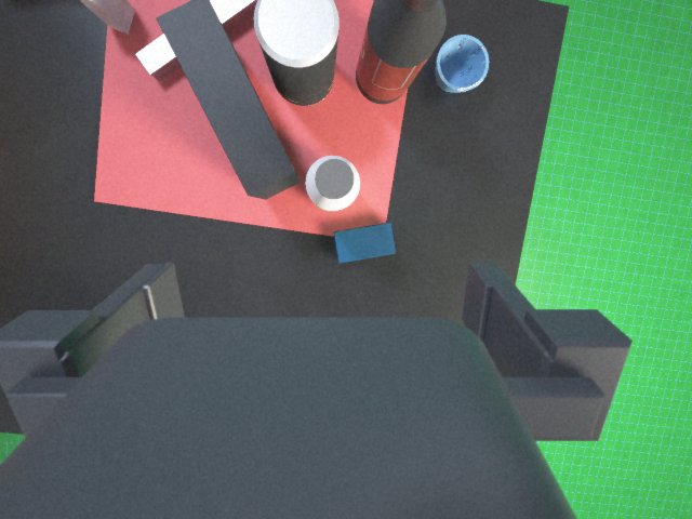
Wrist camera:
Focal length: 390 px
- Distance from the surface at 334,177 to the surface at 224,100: 4.6 inches
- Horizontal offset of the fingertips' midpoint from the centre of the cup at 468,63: 9.0 inches
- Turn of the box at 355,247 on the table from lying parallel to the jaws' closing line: 9°
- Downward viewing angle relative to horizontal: 82°
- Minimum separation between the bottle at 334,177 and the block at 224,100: 0.4 inches
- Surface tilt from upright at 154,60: 90°
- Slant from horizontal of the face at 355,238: 0°
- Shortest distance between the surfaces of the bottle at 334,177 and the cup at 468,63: 5.2 inches
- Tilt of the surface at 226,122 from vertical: 90°
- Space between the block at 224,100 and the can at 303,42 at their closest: 0.8 inches
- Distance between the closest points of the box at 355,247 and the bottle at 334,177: 0.9 inches
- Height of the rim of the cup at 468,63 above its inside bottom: 1.4 inches
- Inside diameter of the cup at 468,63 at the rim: 1.9 inches
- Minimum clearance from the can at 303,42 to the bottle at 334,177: 2.7 inches
